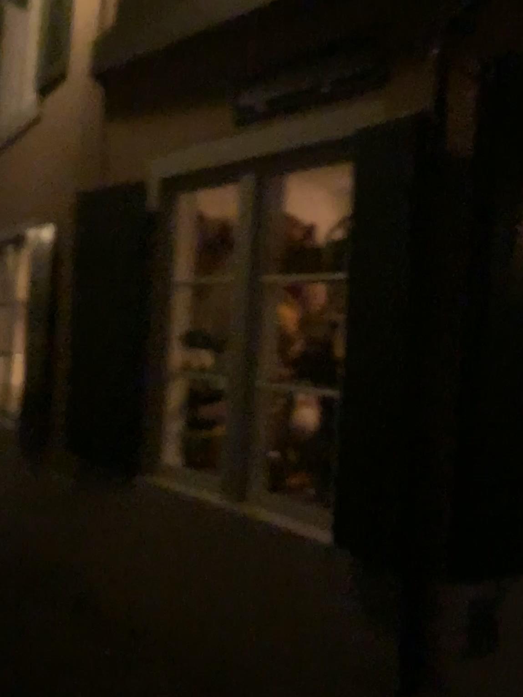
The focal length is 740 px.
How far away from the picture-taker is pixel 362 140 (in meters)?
2.73

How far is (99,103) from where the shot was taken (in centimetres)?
444

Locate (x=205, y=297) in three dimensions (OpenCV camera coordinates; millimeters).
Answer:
(-315, -288, 4207)

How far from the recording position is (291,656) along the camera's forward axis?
2964mm

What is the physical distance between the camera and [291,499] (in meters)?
3.19

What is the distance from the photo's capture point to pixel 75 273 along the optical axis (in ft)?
14.4

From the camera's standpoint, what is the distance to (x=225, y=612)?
10.8 ft

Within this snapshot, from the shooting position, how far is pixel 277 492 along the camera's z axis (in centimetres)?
339

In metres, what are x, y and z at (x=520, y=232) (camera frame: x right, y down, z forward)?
(0.82, -0.37, 2.33)

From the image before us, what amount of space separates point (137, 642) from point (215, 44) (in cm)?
289

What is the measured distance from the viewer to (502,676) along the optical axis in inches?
99.8

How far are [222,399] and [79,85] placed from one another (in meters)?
2.53

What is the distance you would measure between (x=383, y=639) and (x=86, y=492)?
229 cm

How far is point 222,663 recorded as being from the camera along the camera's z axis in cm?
327

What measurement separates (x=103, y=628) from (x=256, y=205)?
2.25m

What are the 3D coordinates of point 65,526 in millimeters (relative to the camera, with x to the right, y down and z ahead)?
(-1176, 1069, 4536)

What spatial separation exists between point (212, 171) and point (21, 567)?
2870 mm
